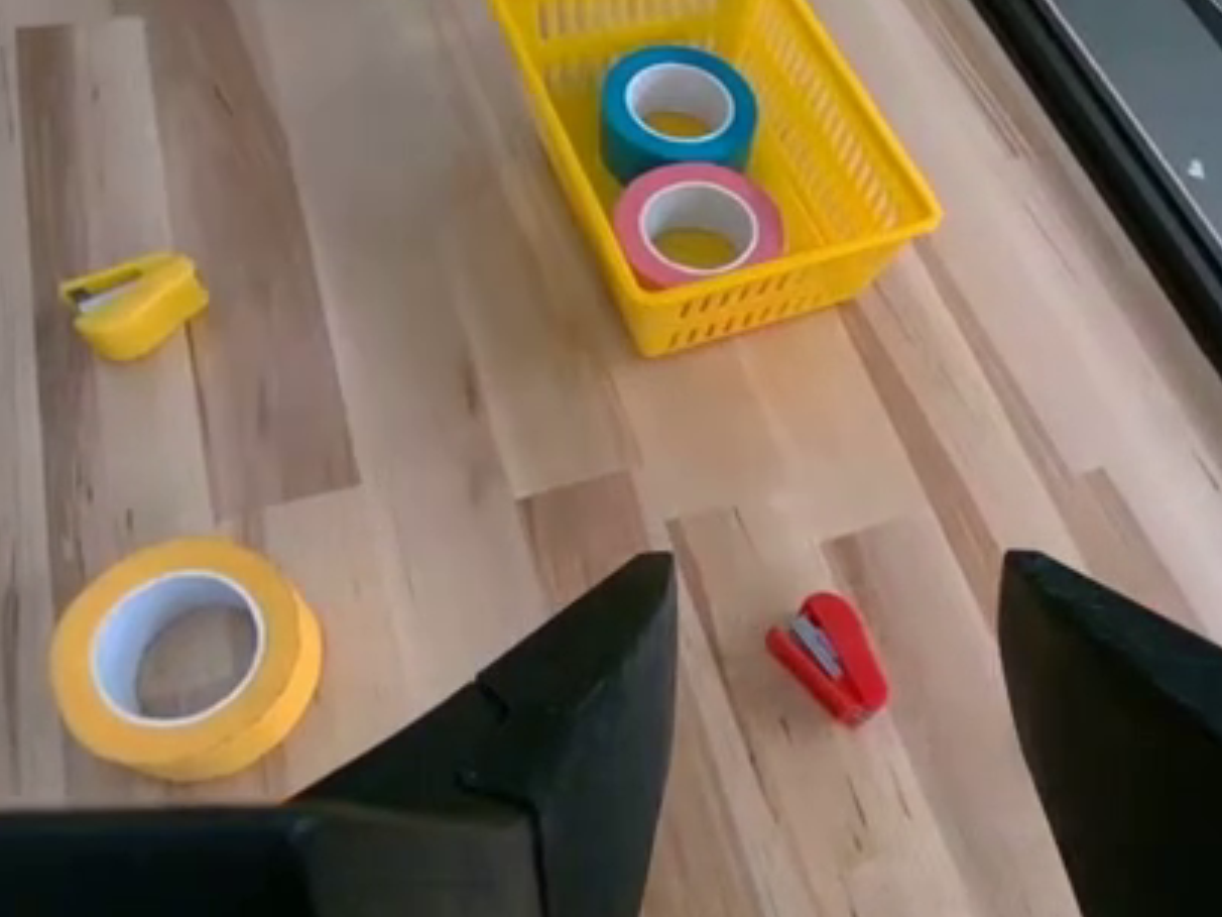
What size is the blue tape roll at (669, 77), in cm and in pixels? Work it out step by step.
Actual size ≈ 5.8 cm
Edges: (603, 115), (757, 115)
Size in the image = 757 - 603 = 154 px
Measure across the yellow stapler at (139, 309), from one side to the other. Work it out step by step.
Actual size ≈ 2.9 cm
Edges: (124, 265), (153, 348)
Size in the image = √((153 - 124)² + (348 - 265)²) = 88 px
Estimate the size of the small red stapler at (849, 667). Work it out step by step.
Actual size ≈ 3.6 cm
Edges: (797, 616), (885, 703)
Size in the image = √((885 - 797)² + (703 - 616)²) = 124 px
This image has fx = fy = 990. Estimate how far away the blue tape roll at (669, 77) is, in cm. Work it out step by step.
Depth = focal length × actual size / size in the image = 990 × 5.8 / 154 = 37.3 cm
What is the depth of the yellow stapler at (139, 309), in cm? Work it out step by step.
Depth = focal length × actual size / size in the image = 990 × 2.9 / 88 = 32.6 cm
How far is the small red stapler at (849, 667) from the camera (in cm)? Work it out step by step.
Depth = focal length × actual size / size in the image = 990 × 3.6 / 124 = 28.7 cm
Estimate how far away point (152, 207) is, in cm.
34.7
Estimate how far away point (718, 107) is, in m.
0.380
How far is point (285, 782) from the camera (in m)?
0.265
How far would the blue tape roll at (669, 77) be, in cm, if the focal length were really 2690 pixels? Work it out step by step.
Depth = focal length × actual size / size in the image = 2690 × 5.8 / 154 = 101.3 cm
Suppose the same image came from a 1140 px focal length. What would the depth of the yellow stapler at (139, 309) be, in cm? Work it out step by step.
Depth = focal length × actual size / size in the image = 1140 × 2.9 / 88 = 37.6 cm
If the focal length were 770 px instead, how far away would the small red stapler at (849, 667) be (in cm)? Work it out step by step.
Depth = focal length × actual size / size in the image = 770 × 3.6 / 124 = 22.4 cm
